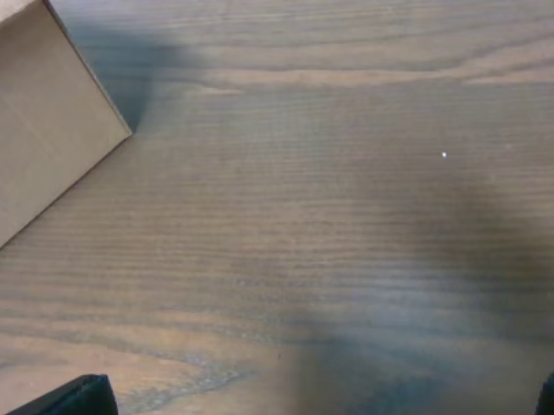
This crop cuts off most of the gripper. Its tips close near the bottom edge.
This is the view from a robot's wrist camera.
> Could you tell me how far to the left or right the box at 4,121 is from the fingers?
It's 15.5 centimetres left.
> Would the gripper still be short of the box at 4,121 after advancing 30 centimetres in the direction it points?
no
> wrist view, how much up or down to line the jaws with the box at 4,121?
Nudge it 3.7 centimetres up.
